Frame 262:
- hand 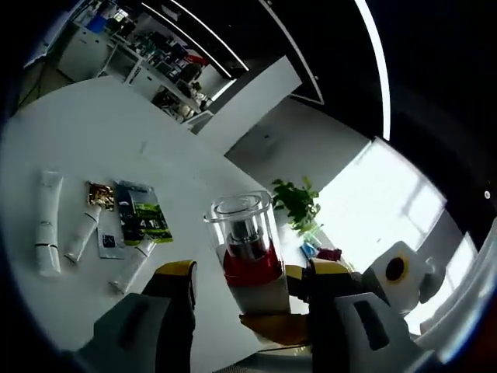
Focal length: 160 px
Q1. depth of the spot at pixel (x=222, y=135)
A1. 9.7 ft

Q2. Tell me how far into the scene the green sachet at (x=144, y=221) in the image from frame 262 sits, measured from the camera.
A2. 0.9 ft

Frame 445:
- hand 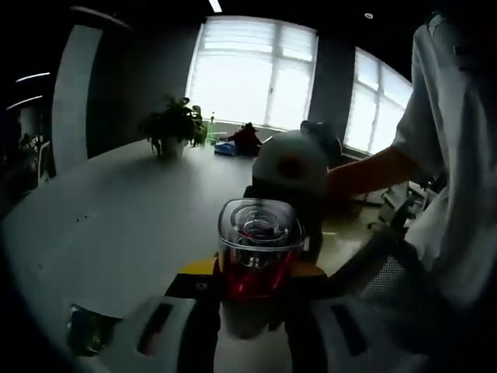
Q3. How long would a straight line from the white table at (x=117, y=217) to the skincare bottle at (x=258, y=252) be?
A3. 1.4 ft

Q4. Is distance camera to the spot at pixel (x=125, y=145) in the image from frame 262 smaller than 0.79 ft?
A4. no

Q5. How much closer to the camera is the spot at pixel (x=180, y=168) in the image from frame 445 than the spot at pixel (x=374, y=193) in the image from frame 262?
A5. 4.2 ft

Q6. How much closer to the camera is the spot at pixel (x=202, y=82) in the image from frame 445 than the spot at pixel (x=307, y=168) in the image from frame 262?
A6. 2.7 ft

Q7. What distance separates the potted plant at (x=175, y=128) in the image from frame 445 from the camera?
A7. 2.4 ft

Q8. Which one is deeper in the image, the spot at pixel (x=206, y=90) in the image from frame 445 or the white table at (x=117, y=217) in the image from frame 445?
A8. the spot at pixel (x=206, y=90) in the image from frame 445

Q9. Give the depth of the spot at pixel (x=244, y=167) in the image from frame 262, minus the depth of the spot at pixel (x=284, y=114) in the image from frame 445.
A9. 4.8 ft

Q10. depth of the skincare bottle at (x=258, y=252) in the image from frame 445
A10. 0.3 ft

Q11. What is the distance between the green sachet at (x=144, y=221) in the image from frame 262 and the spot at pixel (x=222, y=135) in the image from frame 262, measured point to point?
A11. 9.4 ft

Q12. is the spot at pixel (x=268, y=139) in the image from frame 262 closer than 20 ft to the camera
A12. yes

